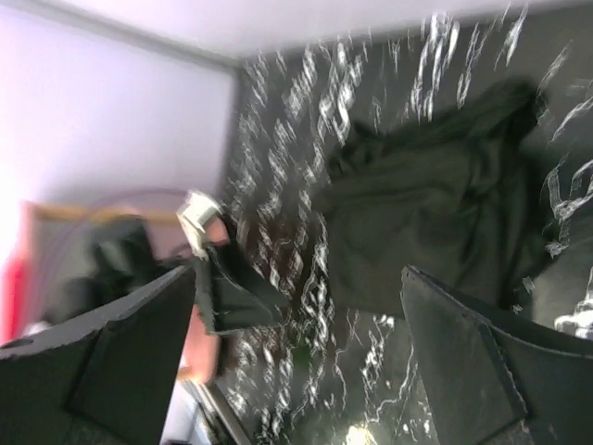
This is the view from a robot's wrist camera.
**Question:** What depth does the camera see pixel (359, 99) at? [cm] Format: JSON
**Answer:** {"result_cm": 48.7}

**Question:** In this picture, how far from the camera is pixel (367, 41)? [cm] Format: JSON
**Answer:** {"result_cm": 48.1}

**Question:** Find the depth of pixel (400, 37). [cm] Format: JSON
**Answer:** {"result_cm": 43.6}

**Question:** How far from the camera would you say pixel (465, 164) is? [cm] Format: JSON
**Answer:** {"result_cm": 31.7}

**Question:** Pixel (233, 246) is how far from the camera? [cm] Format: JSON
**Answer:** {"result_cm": 51.2}

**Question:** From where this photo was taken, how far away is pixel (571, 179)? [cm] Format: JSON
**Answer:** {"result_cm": 29.1}

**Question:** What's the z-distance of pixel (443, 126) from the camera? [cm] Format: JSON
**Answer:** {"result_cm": 35.0}

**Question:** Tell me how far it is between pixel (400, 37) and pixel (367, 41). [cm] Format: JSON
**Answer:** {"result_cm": 5.8}

